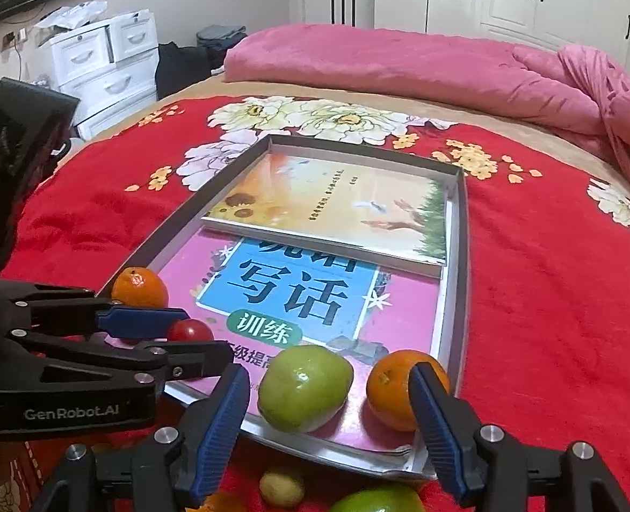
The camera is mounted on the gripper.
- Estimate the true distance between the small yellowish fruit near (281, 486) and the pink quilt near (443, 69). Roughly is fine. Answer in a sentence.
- In the real scene, the small yellowish fruit near (281, 486) and the pink quilt near (443, 69) are separated by 728 mm, point to point.
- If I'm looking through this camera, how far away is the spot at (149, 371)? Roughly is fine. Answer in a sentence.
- From the lens, the spot at (149, 371) is about 109 mm away.
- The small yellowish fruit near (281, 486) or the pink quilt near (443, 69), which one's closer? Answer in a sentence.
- The pink quilt near (443, 69) and the small yellowish fruit near (281, 486) differ in depth, and the closer of them is the small yellowish fruit.
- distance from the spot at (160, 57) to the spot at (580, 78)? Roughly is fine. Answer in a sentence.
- The Euclidean distance from the spot at (160, 57) to the spot at (580, 78) measures 1676 mm.
